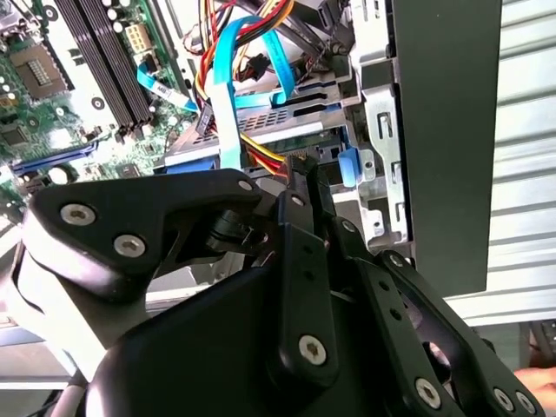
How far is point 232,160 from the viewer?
0.155m

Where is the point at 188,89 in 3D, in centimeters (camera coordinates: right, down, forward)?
(-7.9, -10.5, 30.4)

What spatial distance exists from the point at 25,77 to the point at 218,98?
260 millimetres

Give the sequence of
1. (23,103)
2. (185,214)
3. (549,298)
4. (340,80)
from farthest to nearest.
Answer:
1. (549,298)
2. (23,103)
3. (340,80)
4. (185,214)

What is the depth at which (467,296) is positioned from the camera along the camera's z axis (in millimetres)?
419

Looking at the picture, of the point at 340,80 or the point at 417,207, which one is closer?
the point at 417,207

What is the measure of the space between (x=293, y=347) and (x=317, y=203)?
8.1 cm

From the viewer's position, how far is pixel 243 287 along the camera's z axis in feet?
0.263

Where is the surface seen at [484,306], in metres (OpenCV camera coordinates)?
(0.258, 0.124, 0.423)

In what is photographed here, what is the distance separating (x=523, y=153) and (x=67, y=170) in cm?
44.7

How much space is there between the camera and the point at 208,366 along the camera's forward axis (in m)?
0.060

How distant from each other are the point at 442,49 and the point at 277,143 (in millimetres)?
84

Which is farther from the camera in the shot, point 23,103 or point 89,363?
point 23,103

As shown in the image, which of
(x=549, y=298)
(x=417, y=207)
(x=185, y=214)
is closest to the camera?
(x=185, y=214)

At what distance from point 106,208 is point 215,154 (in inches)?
4.37

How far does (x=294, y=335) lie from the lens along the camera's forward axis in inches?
2.59

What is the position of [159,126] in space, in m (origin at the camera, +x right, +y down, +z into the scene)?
(-0.108, -0.074, 0.315)

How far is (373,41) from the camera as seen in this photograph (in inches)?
5.06

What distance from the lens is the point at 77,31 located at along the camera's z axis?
0.272 m

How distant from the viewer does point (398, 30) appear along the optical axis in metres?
0.121

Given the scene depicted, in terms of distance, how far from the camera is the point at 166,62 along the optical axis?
0.287 m

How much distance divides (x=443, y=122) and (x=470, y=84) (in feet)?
0.053

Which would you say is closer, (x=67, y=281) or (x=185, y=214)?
(x=67, y=281)
